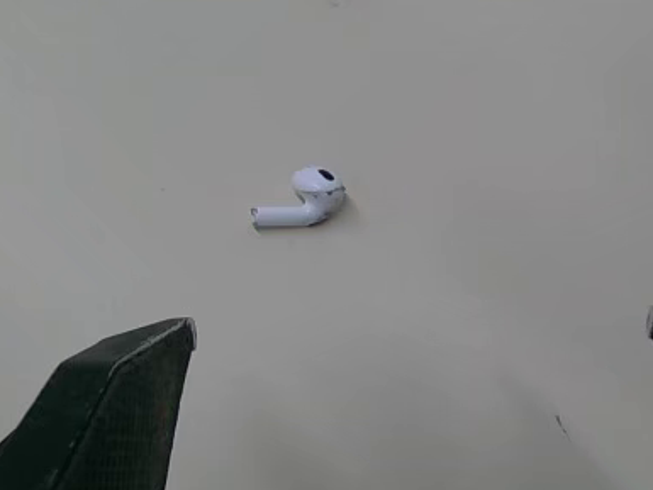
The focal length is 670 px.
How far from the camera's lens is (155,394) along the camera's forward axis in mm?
87

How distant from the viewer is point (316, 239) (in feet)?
0.68

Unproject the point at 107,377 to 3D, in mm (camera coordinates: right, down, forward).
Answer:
(-24, 14, 74)

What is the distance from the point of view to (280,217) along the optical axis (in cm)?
20.4

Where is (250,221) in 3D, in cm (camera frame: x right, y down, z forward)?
(-2.3, -0.7, 20.7)

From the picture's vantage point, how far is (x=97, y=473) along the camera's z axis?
0.07m

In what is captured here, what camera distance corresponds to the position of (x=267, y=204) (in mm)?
211

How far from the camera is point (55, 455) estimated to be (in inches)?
2.50

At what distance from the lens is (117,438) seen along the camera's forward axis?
0.07m

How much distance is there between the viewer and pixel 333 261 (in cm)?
20.3

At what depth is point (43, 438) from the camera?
0.216 ft
